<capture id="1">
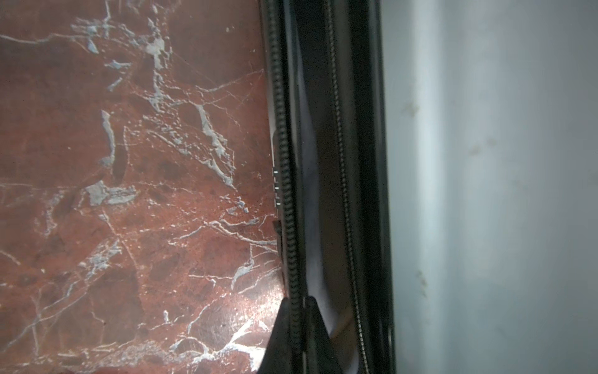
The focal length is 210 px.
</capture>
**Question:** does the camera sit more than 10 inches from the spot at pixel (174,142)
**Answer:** No

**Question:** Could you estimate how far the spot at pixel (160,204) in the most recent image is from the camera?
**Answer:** It's 6.5 inches away.

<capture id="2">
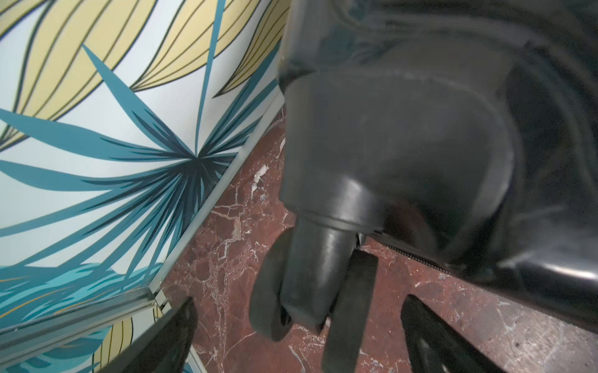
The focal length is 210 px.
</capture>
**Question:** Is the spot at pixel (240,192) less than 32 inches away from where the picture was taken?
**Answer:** Yes

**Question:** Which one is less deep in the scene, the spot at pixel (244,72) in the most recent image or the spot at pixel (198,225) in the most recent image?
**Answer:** The spot at pixel (244,72) in the most recent image, it seems.

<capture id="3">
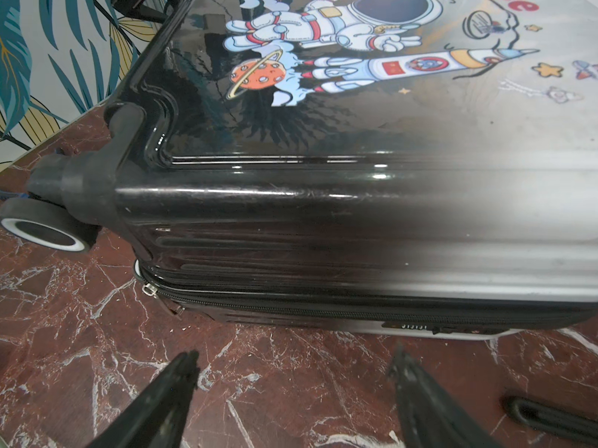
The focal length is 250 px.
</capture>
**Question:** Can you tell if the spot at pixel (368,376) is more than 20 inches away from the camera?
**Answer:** No

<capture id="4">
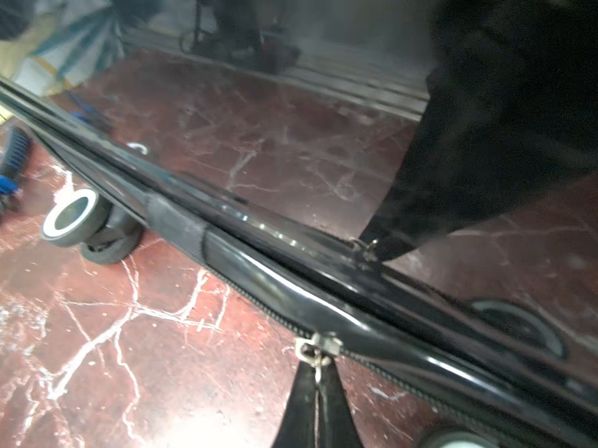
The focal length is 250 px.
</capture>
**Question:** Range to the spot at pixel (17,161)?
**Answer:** Roughly 13.6 inches.

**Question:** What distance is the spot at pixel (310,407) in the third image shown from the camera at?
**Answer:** Roughly 10.5 inches from the viewpoint.

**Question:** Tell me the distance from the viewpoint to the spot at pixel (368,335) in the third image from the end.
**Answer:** I'd estimate 10.4 inches.

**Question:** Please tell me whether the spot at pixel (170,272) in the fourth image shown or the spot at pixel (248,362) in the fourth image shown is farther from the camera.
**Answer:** It would be the spot at pixel (170,272) in the fourth image shown.

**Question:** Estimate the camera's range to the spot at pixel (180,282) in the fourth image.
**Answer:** It's 9.5 inches away.

